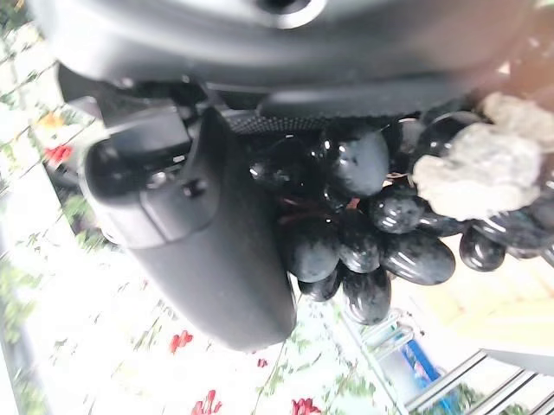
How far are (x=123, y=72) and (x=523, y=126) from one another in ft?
0.33

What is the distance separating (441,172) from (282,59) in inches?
2.44

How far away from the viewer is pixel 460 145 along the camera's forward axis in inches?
3.00

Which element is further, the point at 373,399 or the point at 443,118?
the point at 373,399

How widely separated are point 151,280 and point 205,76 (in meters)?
0.05

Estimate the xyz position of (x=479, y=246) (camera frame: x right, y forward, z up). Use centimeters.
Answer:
(7.8, 9.9, -1.2)

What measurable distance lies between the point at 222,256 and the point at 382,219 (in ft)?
0.19

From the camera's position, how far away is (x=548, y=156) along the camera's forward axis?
0.07 metres

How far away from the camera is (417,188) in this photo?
0.09 metres

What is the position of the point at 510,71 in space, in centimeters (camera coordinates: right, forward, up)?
(8.0, 8.8, 4.9)

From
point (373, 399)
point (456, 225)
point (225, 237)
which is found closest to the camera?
point (225, 237)

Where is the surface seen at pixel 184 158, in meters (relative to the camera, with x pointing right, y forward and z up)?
(-0.020, 0.056, 0.012)

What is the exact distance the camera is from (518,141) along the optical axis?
0.07 metres

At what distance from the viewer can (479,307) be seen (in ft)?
1.59

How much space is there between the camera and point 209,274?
0.210ft

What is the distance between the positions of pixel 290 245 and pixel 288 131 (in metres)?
0.04

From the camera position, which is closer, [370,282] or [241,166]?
[241,166]

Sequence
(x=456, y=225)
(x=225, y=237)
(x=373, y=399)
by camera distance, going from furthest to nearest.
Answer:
(x=373, y=399) > (x=456, y=225) > (x=225, y=237)

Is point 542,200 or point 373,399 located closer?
point 542,200

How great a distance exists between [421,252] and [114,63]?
104 millimetres

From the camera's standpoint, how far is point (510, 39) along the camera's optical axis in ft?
0.15

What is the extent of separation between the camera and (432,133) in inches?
3.21

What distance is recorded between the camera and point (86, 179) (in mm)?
51
